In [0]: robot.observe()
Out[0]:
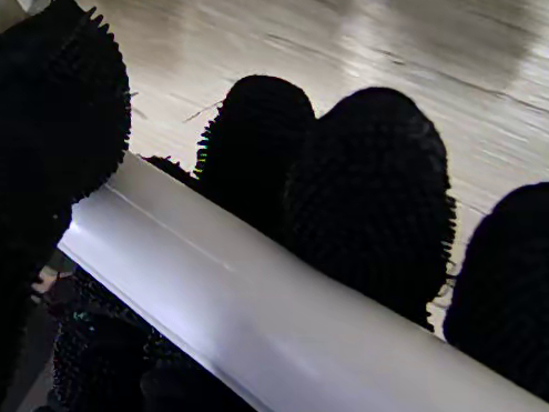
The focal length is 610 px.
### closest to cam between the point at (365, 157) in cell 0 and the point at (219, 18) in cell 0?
The point at (365, 157) in cell 0.

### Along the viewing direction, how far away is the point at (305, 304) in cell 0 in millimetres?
90 mm.

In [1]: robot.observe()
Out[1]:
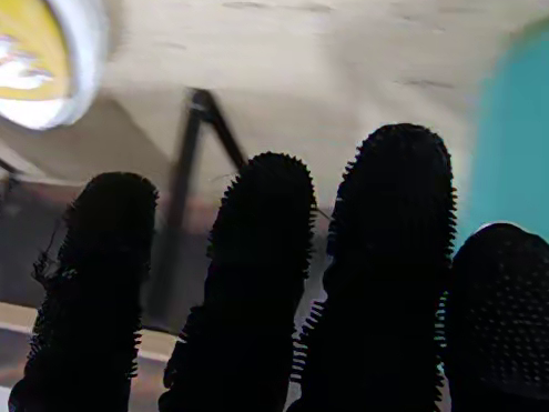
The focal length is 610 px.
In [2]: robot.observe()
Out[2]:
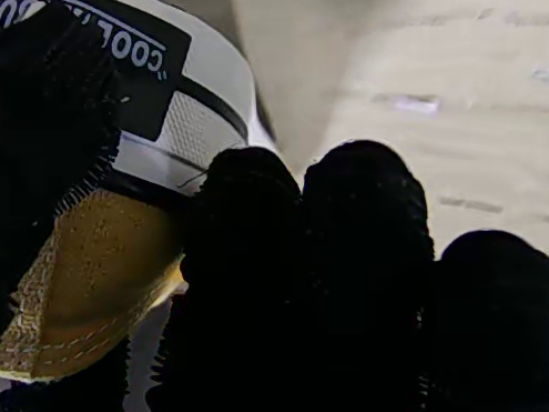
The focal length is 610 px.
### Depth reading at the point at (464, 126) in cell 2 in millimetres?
198 mm.

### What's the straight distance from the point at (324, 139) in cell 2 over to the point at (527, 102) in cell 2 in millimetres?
74 mm.

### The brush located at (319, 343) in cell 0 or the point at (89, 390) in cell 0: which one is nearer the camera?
The brush located at (319, 343) in cell 0.

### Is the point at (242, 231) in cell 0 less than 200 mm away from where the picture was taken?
Yes.

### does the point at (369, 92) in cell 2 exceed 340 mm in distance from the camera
No.

